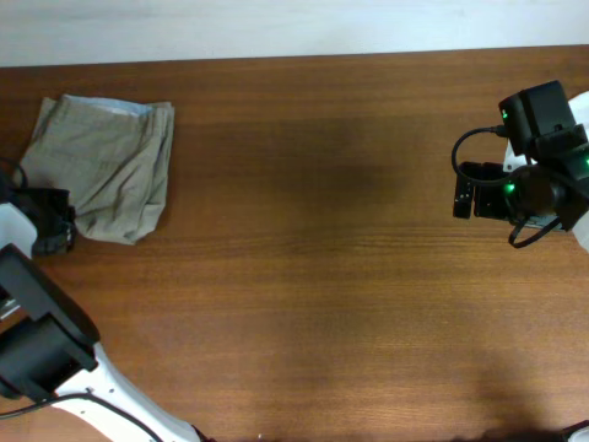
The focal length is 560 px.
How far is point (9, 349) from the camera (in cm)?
52.4
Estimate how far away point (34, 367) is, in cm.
52.8
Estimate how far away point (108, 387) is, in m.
0.580
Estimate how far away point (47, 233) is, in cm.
82.1
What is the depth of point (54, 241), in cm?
87.3
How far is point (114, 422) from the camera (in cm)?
59.5
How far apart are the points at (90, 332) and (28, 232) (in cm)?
20.6
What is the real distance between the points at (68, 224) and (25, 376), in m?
0.407
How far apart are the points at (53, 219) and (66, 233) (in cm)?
4.7
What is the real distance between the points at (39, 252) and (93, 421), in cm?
39.9
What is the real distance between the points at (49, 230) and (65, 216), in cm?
5.4
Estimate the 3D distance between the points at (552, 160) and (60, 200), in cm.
74.7
